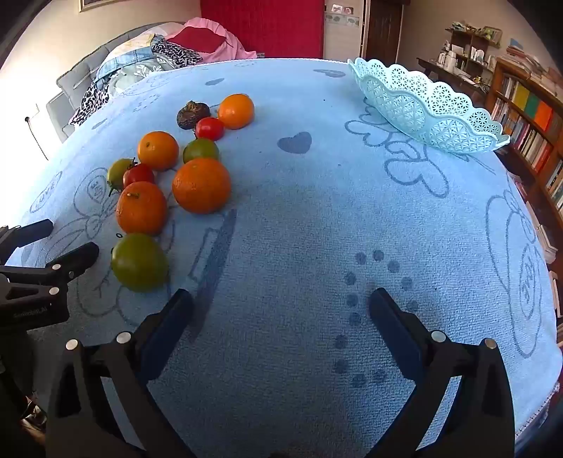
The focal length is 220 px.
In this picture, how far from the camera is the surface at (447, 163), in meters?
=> Estimated at 0.160 meters.
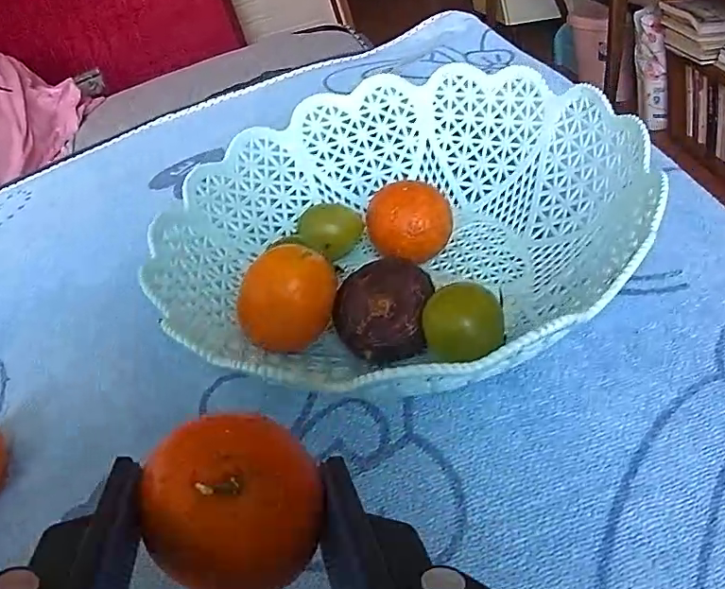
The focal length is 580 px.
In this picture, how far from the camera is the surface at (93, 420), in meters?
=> Estimated at 0.243 meters.
